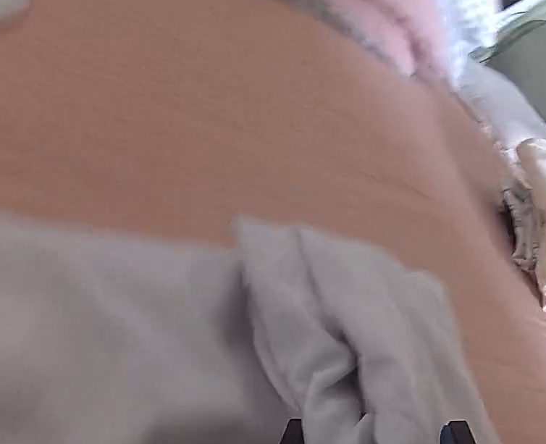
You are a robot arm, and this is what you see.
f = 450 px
**Looking at this photo, what's the depth of the point at (528, 298)? Use cm. Return JSON.**
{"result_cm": 37.3}

**I'm wondering how far the point at (388, 11) is from the point at (330, 59). Use cm. Return JSON.**
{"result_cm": 23.7}

**From where this photo was taken, how far away is the point at (388, 11)? Use cm. Return JSON.**
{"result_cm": 69.0}

